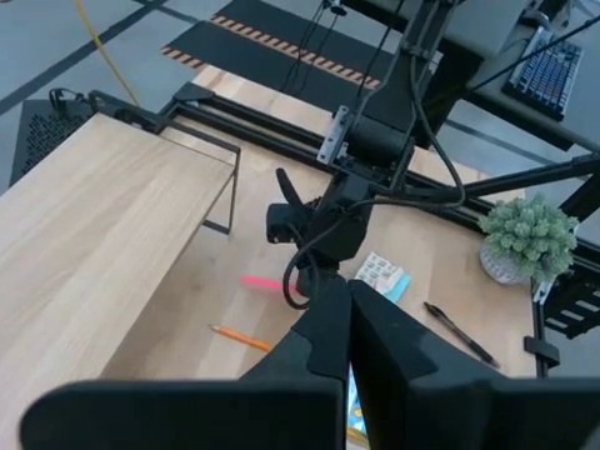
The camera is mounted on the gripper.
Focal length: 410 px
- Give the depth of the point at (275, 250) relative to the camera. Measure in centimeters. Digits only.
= 63.9
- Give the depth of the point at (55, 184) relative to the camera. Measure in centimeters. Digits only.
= 45.5
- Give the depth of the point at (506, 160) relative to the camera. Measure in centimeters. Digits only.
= 231.1
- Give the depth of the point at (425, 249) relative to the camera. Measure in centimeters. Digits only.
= 70.4
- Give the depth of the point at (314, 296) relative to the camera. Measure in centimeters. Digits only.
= 46.7
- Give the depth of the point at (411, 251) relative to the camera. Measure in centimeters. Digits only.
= 69.5
